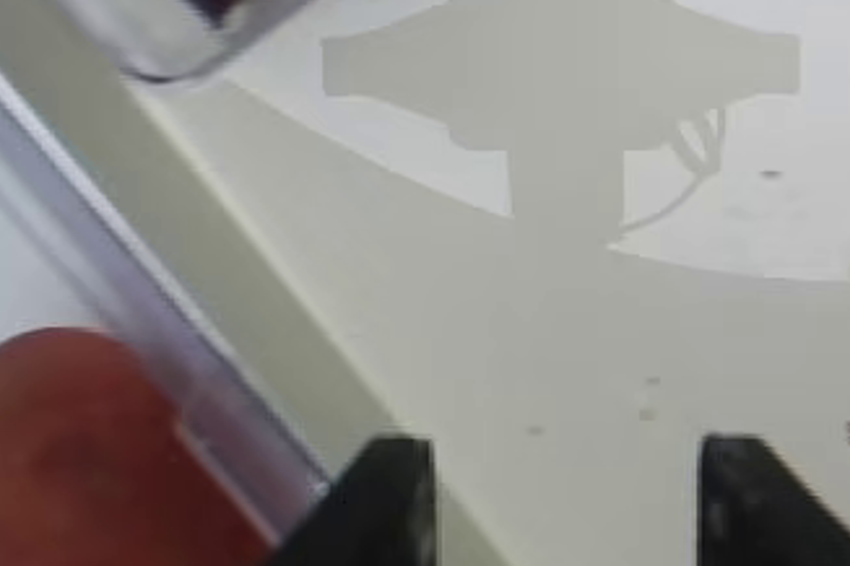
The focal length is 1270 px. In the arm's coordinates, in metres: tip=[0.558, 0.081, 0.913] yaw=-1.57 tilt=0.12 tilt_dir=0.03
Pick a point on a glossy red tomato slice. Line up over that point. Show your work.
Glossy red tomato slice: at (84, 536)
Spot straight below the gripper: (560, 220)
Error right in the image ≈ -0.077 m
Error up in the image ≈ -0.040 m
Image right, in the arm's axes = (cos(yaw), sin(yaw)) = (cos(-1.57), sin(-1.57)) = (0.001, -1.000)
Image up, in the arm's axes = (-sin(yaw), cos(yaw)) = (1.000, 0.001)
Move = error right · image right + error up · image up = -0.077 · (0.001, -1.000) + (-0.040) · (1.000, 0.001) = (-0.040, 0.077) m
Target = tip + move = (0.558, 0.081) + (-0.040, 0.077) = (0.518, 0.158) m
Distance to move = √((-0.040)² + 0.077²) = 0.087 m
Already lined up (within 0.02 m)? 0.087 ≥ 0.02, so no
